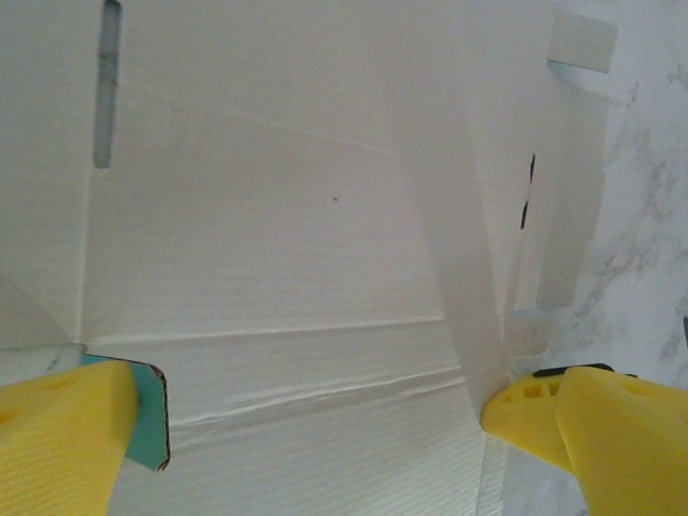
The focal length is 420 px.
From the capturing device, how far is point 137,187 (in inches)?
4.31

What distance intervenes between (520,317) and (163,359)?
0.629 feet

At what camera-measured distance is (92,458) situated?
0.081 metres

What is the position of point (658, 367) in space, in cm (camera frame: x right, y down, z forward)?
(31.3, 11.0, 41.2)

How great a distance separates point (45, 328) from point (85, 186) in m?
0.036

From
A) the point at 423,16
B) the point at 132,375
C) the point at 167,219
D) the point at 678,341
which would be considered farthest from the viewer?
the point at 678,341

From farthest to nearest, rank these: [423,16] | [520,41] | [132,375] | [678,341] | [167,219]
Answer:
1. [678,341]
2. [520,41]
3. [423,16]
4. [167,219]
5. [132,375]

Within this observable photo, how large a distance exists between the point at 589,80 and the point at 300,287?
0.229 meters

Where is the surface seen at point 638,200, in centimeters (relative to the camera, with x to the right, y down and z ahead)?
(22.9, -4.3, 32.3)

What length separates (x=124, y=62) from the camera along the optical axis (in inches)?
4.09

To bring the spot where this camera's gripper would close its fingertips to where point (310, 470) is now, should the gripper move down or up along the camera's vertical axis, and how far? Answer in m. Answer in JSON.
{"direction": "down", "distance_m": 0.050}

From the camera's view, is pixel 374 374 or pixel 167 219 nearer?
pixel 167 219

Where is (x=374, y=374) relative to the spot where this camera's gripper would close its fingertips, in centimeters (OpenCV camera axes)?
(1.2, 1.8, 7.6)

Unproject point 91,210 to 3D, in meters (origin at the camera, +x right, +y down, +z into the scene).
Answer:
(-0.062, -0.011, 0.104)

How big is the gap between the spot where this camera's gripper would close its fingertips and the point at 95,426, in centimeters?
5.1

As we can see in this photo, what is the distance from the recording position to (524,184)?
0.222m

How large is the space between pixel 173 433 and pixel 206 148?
8.4cm

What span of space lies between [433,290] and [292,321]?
7.2 cm

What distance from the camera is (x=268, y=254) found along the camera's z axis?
13.5 cm

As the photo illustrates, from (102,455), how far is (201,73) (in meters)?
0.096

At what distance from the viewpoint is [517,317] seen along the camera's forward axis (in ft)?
0.768

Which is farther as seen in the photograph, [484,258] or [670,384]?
[670,384]

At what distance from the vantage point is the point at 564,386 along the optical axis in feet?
0.303

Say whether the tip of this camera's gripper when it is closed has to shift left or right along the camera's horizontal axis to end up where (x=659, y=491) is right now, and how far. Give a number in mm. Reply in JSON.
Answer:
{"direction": "right", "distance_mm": 49}

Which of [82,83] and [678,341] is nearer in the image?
[82,83]

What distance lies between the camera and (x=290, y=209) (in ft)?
0.453

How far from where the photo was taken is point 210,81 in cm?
11.7
